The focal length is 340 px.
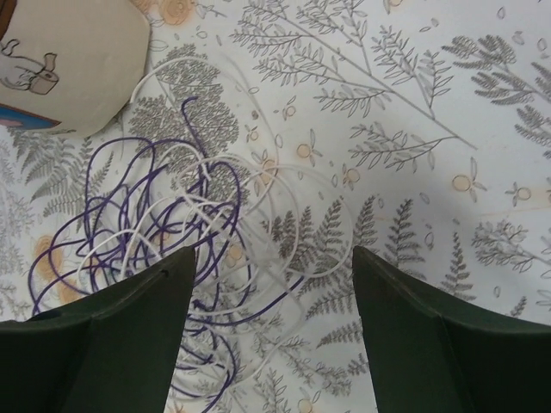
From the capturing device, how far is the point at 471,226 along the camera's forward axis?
172 millimetres

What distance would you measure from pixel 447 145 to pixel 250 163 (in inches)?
4.52

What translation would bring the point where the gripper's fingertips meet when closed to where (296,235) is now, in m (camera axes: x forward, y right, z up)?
(0.059, 0.014, 0.004)

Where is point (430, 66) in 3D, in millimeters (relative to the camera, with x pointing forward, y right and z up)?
(179, 82, 77)

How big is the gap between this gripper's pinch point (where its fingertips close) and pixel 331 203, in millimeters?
66

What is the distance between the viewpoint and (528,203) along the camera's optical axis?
16.3 centimetres

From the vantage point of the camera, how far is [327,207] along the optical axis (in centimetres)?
20.1

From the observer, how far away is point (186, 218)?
0.240 m

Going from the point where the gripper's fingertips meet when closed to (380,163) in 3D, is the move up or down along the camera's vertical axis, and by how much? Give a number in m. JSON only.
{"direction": "up", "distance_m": 0.045}

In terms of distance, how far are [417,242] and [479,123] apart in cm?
6.8

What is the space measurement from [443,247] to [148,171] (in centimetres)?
20.5

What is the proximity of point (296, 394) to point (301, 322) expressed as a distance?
4.6cm

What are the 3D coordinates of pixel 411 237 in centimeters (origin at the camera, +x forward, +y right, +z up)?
(18.3, 7.4, -1.5)

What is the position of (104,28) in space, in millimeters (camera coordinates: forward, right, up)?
(209, -107, 114)

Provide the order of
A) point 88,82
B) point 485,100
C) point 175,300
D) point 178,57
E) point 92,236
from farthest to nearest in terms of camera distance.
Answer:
point 92,236, point 178,57, point 88,82, point 485,100, point 175,300

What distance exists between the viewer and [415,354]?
0.080 meters

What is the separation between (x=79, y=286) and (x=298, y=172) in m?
0.215

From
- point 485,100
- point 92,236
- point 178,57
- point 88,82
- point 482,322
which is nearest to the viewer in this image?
point 482,322

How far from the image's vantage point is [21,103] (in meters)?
0.197

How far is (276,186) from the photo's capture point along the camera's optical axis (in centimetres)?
21.4

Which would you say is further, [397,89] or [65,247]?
[65,247]

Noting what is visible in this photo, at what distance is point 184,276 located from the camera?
130 millimetres

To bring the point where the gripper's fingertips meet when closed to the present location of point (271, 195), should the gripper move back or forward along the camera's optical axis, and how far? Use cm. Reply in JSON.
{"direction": "forward", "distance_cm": 6.6}

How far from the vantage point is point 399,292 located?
9.3 centimetres

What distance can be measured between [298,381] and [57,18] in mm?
250

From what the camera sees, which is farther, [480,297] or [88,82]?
[88,82]
